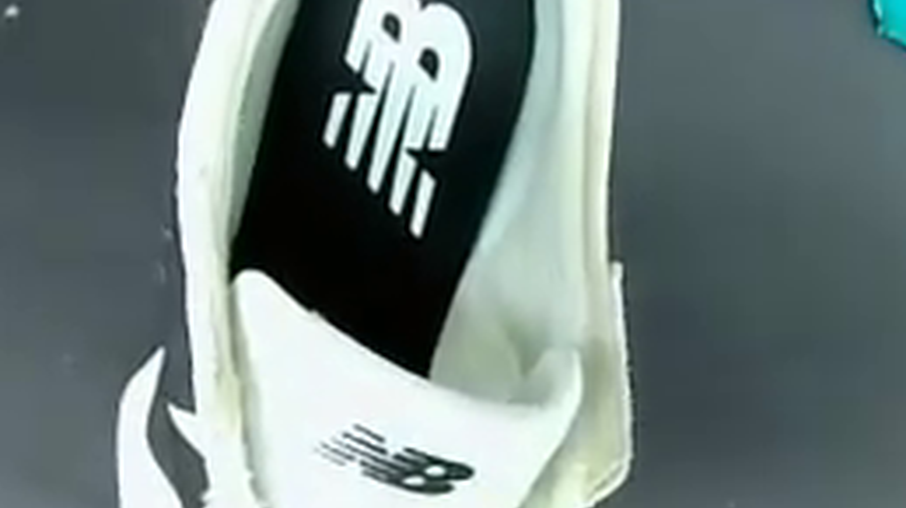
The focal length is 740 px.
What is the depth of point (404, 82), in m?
0.172
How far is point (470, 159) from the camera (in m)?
0.175
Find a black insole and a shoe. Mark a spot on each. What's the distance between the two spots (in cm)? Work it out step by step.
Black insole: pixel (407, 57), depth ≈ 17.1 cm
Shoe: pixel (397, 141), depth ≈ 17.5 cm
Difference across the image ≈ 2.0 cm
Depth difference = 17.5 - 17.1 = 0.4 cm
Straight-line distance = √(difference across the image² + depth difference²) = √(2.0² + 0.4²) = 2.0 cm
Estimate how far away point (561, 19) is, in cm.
13.7
